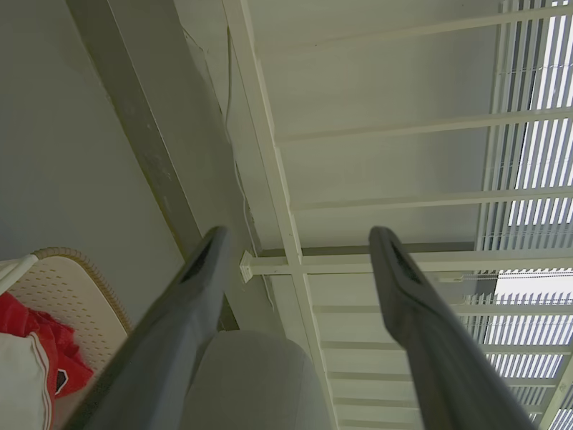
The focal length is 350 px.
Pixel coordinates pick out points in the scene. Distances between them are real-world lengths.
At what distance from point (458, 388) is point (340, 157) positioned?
1028 mm

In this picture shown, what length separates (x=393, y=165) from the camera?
104.8cm

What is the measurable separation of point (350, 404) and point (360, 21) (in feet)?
4.464

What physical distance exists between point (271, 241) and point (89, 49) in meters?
0.790

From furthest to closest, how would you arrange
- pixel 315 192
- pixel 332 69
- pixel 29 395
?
1. pixel 315 192
2. pixel 332 69
3. pixel 29 395

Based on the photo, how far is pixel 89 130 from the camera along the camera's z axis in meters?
0.609

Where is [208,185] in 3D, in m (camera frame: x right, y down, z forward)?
(-0.195, -0.073, 0.873)

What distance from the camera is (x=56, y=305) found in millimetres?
457

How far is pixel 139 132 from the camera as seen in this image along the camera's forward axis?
2.264 feet

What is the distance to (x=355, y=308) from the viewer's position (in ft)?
3.614

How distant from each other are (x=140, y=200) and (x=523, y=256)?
37.09 inches

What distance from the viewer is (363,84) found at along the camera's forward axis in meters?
0.933

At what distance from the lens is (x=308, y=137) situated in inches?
31.49

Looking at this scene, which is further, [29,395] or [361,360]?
[361,360]

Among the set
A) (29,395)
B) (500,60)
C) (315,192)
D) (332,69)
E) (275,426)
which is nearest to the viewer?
(29,395)

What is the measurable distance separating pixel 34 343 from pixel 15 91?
34.9 cm

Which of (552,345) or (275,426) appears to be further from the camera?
(552,345)

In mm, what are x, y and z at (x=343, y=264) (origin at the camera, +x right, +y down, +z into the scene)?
(161, 139, 982)

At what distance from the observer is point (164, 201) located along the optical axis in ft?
2.555

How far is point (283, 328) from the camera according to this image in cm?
141.2

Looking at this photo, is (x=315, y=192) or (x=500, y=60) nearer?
(x=500, y=60)

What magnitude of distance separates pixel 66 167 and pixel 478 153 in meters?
0.994

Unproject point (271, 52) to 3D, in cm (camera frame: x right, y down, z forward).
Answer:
(-3.0, -32.7, 70.2)
